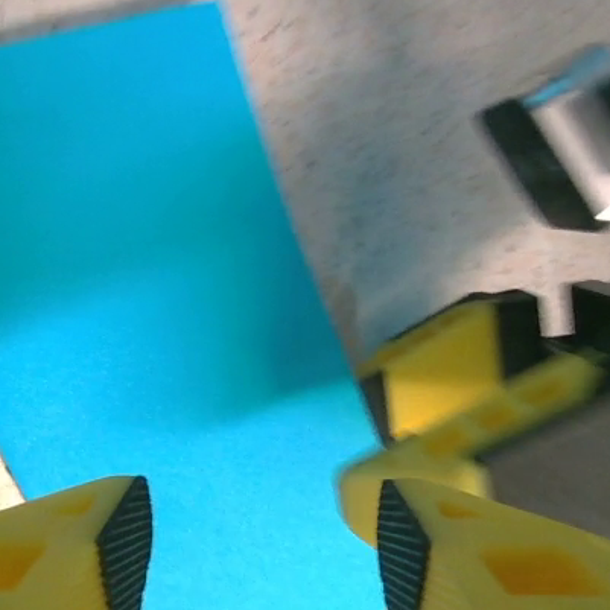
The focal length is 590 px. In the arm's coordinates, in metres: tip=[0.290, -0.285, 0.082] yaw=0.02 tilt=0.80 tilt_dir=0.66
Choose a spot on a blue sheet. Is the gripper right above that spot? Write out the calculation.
Blue sheet: at (70, 187)
Going straight down, the gripper lands at: (78, 415)
Offset right in the picture ≈ -0.002 m
Offset up in the picture ≈ 0.058 m
Picture right, in the arm's axes = (cos(yaw), sin(yaw)) = (cos(0.02), sin(0.02)) = (1.000, 0.020)
Picture up, in the arm's axes = (-sin(yaw), cos(yaw)) = (-0.020, 1.000)
Move = offset right × picture right + offset up × picture up = -0.002 × (1.000, 0.020) + 0.058 × (-0.020, 1.000) = (-0.003, 0.058) m
New position = tip + move = (0.290, -0.285) + (-0.003, 0.058) = (0.287, -0.227) m
Distance to move = √((-0.003)² + 0.058²) = 0.058 m
Lined up (within 0.02 m)? 0.058 ≥ 0.02, so no
